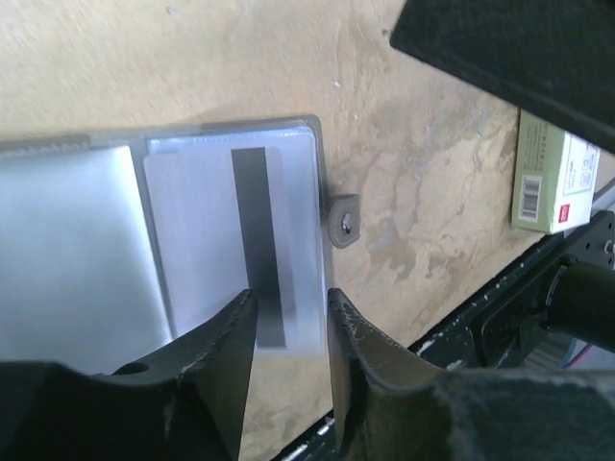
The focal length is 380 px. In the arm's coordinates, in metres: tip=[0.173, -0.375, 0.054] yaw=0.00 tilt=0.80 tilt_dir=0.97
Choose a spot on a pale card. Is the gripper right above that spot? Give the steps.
Pale card: at (196, 230)
Going straight down, the gripper lands at: (269, 282)
Gap right in the picture: about -0.028 m
Gap up in the picture: about 0.024 m
Picture right, in the arm's axes = (cos(yaw), sin(yaw)) = (cos(0.00), sin(0.00)) = (1.000, 0.000)
Picture up, in the arm's axes = (-sin(yaw), cos(yaw)) = (0.000, 1.000)
Move = gap right * picture right + gap up * picture up = -0.028 * (1.000, 0.000) + 0.024 * (0.000, 1.000) = (-0.028, 0.024) m
Target = tip + move = (0.173, -0.375) + (-0.028, 0.024) = (0.145, -0.351) m
Length of the move = sqrt((-0.028)^2 + 0.024^2) = 0.037 m
Lined up (within 0.02 m)? 0.037 >= 0.02, so no
